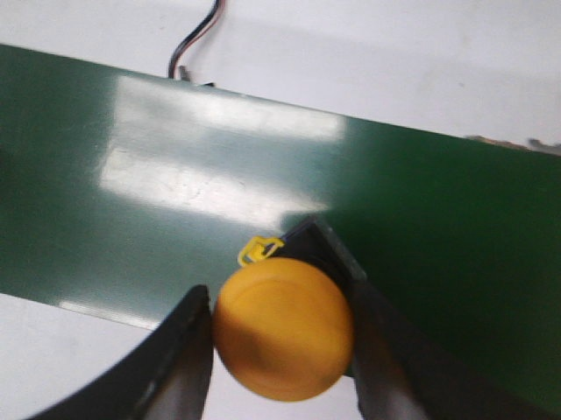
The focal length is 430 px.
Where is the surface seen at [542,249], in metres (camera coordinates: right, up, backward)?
(0.145, -0.028, -0.240)

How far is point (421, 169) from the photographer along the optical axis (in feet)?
0.810

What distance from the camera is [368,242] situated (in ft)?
0.812

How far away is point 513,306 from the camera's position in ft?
0.786

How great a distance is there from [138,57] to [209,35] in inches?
2.23

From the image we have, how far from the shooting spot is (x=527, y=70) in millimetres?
313

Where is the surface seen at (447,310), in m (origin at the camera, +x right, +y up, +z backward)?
(0.095, -0.062, -0.242)

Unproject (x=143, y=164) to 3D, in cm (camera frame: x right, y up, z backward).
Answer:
(-8.1, 2.2, -26.0)

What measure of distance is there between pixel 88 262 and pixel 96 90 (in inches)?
4.09

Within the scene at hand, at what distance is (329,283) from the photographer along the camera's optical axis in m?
0.108

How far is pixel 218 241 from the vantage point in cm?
25.4

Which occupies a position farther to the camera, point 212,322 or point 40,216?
point 40,216

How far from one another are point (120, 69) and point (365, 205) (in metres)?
0.168

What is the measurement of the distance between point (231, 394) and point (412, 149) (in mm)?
217

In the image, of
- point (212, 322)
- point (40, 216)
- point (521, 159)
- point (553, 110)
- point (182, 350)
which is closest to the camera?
point (182, 350)

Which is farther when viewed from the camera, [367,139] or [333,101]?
[333,101]

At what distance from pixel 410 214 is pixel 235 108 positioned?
4.70 inches

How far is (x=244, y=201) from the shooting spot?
254 millimetres

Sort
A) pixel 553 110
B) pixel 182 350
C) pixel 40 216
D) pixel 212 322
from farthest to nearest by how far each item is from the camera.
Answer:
pixel 553 110, pixel 40 216, pixel 212 322, pixel 182 350

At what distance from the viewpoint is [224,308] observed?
103mm

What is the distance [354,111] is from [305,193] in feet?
0.335

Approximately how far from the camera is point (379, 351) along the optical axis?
0.085 metres

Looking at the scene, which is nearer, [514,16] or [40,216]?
[40,216]
